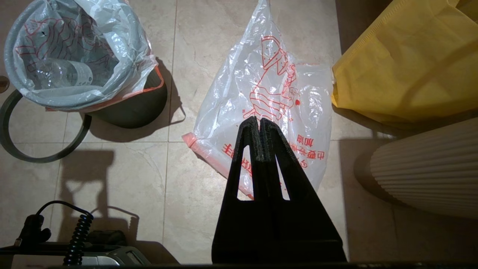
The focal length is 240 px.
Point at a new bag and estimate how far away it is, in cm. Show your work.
Position in the image: (269, 86)
Edge pixels: (217, 73), (330, 135)
Span in the image = √((330 − 217)² + (135 − 73)²) = 129 px
Actual span ≈ 32.8 cm
Depth = focal length × actual span ÷ span in the image = 240 × 32.8 ÷ 129 = 61.0 cm
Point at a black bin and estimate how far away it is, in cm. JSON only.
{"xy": [138, 108], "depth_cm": 57.7}
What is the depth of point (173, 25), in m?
0.74
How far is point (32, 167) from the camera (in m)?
0.67
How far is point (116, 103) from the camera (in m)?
0.50
